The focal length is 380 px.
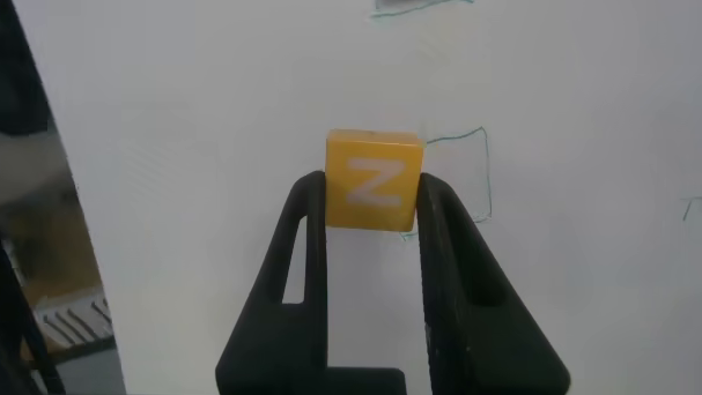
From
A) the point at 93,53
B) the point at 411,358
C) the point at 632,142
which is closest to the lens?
the point at 93,53

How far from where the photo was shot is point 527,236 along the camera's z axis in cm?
21.2

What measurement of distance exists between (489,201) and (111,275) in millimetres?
216

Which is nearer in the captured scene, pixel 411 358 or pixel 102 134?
pixel 102 134

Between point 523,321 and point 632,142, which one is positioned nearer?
point 523,321

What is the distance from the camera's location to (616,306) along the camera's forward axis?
230 mm

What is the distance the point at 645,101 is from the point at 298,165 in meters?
0.178

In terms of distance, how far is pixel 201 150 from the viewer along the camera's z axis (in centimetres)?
18.9

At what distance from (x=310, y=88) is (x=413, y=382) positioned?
0.193 m

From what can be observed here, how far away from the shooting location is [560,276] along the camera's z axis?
0.727 ft

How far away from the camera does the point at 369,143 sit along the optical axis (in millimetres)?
119

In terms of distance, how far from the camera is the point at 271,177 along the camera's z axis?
7.68 inches

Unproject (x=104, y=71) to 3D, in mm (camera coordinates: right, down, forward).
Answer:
(-117, -60, 175)

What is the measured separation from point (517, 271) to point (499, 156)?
7.1 cm

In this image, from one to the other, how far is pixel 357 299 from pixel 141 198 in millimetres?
132

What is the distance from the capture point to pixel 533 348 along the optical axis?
72mm

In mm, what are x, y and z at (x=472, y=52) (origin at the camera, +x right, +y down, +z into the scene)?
(58, -69, 180)

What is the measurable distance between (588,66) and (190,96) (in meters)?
0.194

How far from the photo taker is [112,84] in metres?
0.177

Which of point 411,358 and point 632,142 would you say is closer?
point 632,142

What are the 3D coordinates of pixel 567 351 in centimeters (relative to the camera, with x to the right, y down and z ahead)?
(13.8, 9.8, 23.9)

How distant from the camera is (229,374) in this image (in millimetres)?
68

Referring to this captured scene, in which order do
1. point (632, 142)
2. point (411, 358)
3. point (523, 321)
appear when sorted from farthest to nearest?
point (411, 358) > point (632, 142) > point (523, 321)
